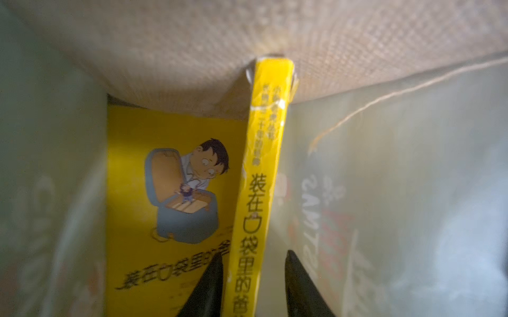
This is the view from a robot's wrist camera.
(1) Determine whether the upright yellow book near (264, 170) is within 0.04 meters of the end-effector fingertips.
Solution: no
